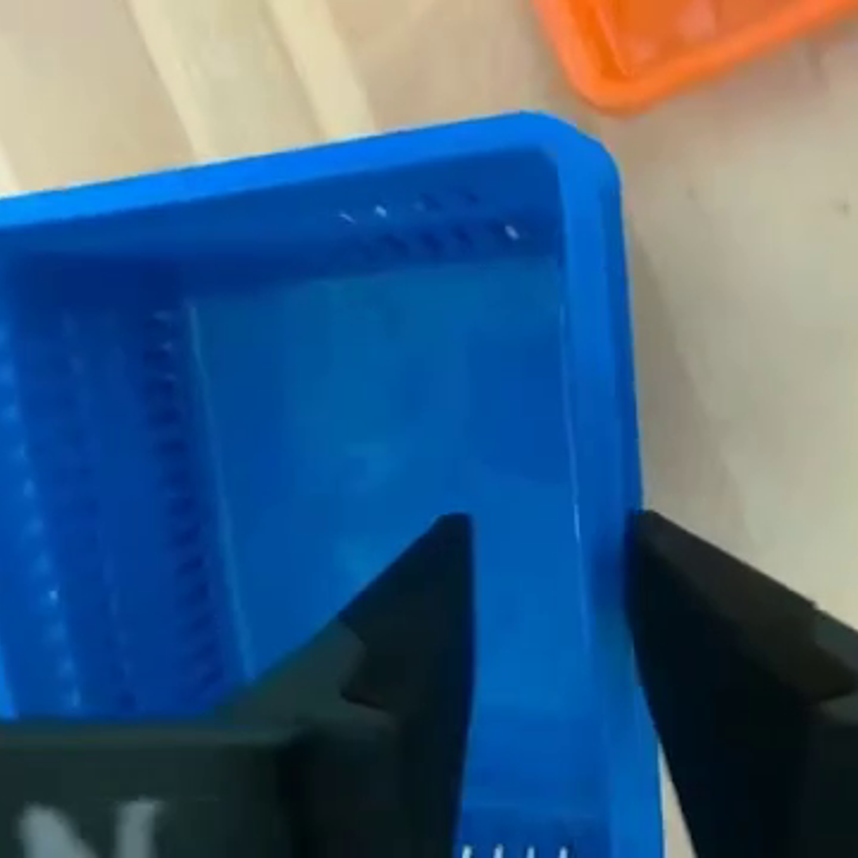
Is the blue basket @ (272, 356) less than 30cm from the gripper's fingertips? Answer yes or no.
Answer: yes
